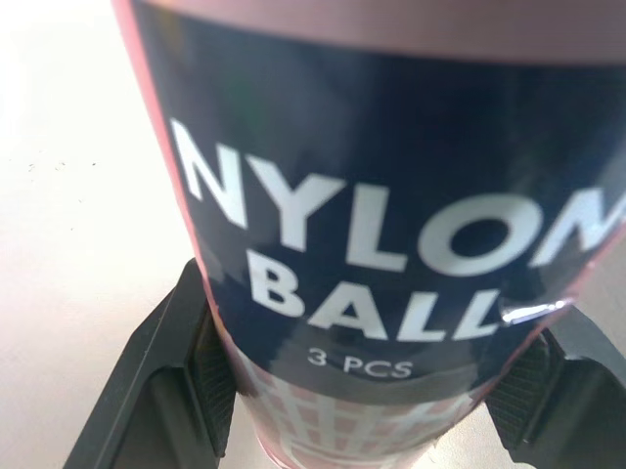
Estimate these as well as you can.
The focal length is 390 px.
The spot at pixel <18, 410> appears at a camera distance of 105 mm.
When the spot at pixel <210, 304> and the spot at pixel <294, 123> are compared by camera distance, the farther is the spot at pixel <210, 304>.
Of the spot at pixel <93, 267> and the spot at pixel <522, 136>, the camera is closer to the spot at pixel <522, 136>.
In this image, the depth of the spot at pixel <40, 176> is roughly 132 mm.
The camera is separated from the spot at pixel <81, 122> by 140 mm.
